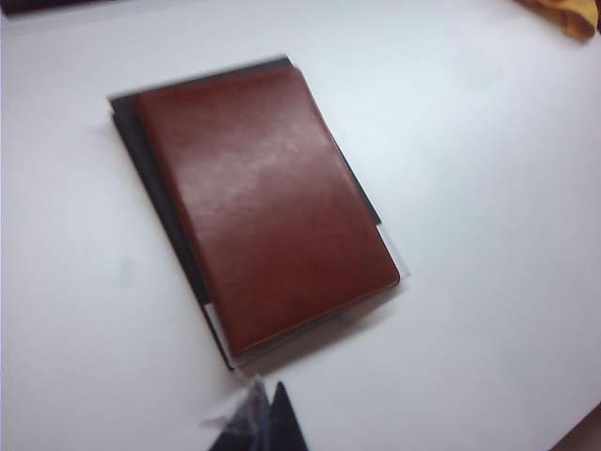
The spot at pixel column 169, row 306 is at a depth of 0.336 metres.
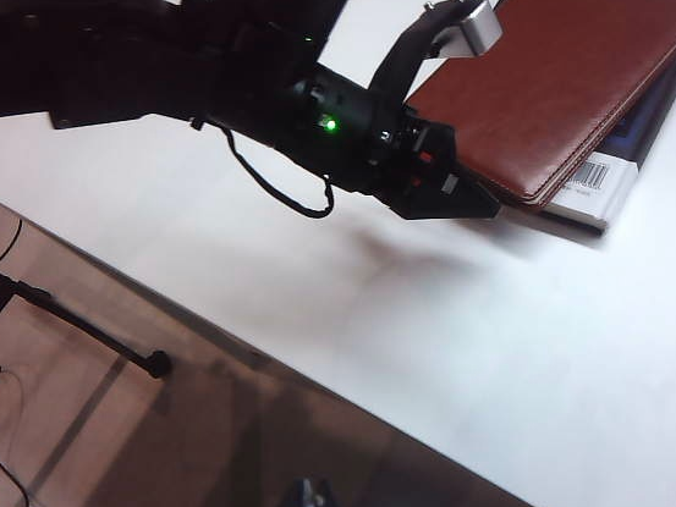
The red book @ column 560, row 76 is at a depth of 0.429 metres.
